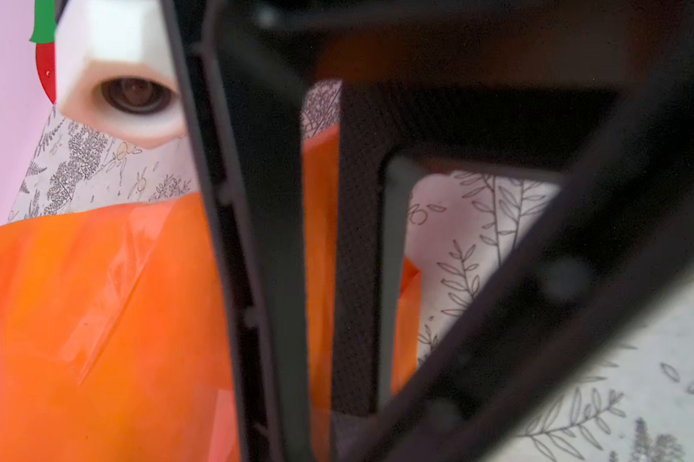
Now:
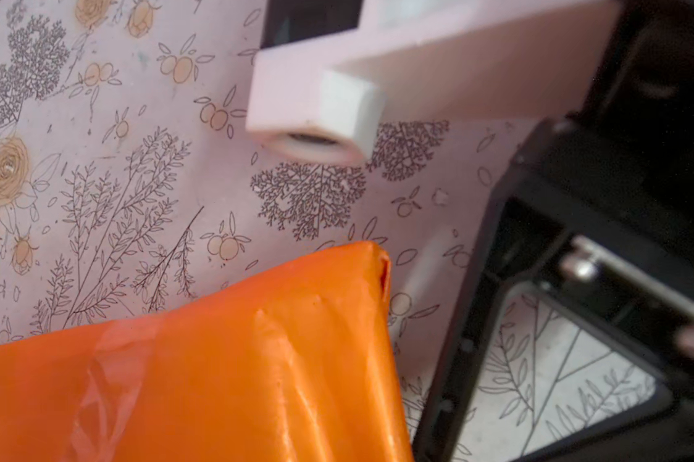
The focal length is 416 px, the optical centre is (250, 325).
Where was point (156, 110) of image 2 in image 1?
[164, 162]
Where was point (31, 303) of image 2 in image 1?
hidden
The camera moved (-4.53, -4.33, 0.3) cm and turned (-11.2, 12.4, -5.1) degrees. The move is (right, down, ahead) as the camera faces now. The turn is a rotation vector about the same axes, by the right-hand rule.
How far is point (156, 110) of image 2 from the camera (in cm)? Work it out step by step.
Match in image 1: (164, 162)
Lens distortion: small, but non-square pixels can throw off triangulation
Depth ~ 21.3 cm
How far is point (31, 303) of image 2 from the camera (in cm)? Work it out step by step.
Match in image 1: hidden, so can't triangulate
Depth ~ 23.4 cm
